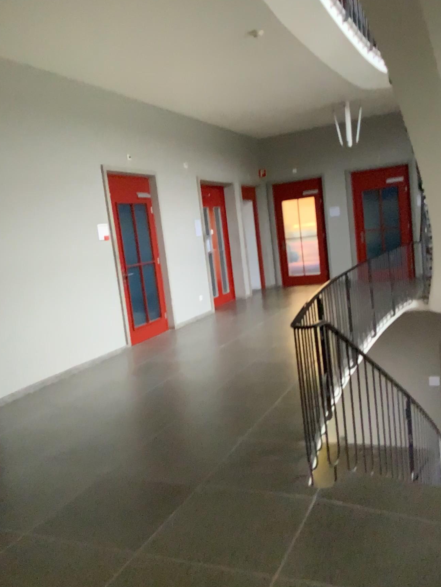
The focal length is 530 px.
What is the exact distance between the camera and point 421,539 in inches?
92.2

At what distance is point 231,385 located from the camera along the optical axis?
16.4ft

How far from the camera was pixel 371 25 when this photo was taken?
356 centimetres

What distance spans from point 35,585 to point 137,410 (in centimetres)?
227

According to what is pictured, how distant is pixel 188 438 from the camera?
3842 mm

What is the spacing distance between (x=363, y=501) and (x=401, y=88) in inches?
119

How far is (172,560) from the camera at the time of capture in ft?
7.84

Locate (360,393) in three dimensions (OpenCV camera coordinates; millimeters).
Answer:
(935, 663, 3547)

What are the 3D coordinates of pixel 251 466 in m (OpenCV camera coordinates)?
(0.19, 1.07, 3.29)

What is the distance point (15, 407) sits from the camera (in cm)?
502

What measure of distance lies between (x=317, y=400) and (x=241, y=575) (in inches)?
61.0

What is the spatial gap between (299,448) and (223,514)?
911 mm

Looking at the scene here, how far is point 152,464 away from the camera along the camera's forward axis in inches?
137

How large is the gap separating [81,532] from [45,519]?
295 mm

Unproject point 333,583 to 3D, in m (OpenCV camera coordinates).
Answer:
(0.45, 1.15, 2.12)

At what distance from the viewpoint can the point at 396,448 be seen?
160 inches

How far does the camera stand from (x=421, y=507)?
260 cm
